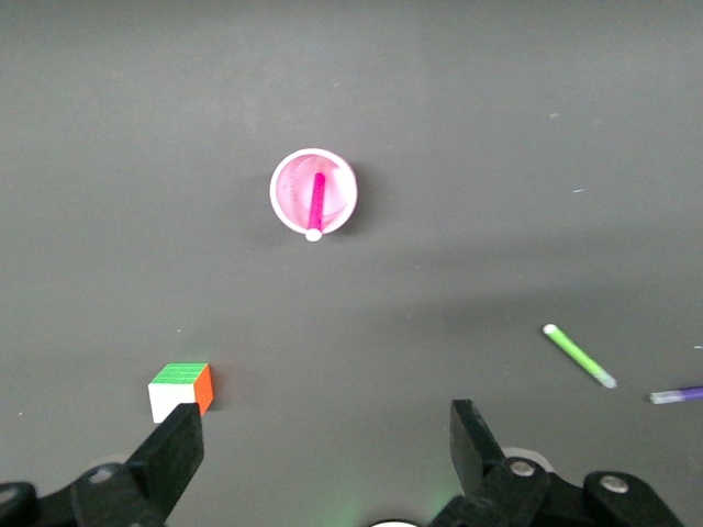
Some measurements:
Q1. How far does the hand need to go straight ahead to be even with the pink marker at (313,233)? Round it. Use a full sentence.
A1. The forward distance from the fingertips along the gripper's pointing direction to the pink marker at (313,233) is 11 in.

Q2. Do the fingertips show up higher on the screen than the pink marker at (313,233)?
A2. No.

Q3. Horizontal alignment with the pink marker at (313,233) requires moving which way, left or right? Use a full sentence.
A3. To center on the pink marker at (313,233), the arm must translate left.

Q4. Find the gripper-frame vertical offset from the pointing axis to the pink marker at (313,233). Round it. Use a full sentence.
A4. In end-effector coordinates, the vertical delta from the gripper's pointing axis to the pink marker at (313,233) is 3 in up.

